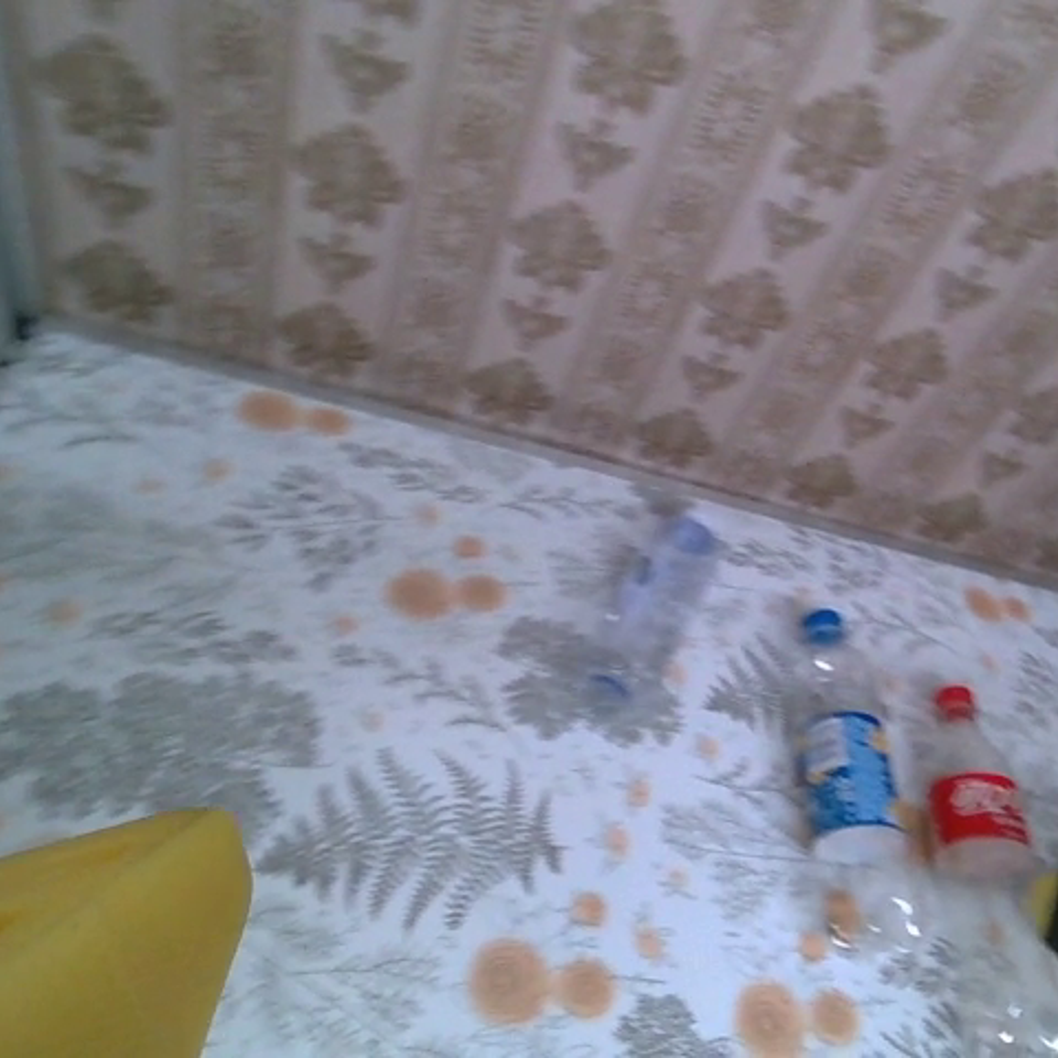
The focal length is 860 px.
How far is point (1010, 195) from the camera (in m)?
0.568
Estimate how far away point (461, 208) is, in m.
0.568
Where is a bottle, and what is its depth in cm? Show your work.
Location: (973, 799)
Endpoints: (939, 690), (991, 879)
Size in the image = √((991 − 939)² + (879 − 690)²) = 196 px
Physical size ≈ 13.3 cm
Depth = focal length × physical size ÷ size in the image = 860 × 13.3 ÷ 196 = 58.4 cm
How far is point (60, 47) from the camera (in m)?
0.488
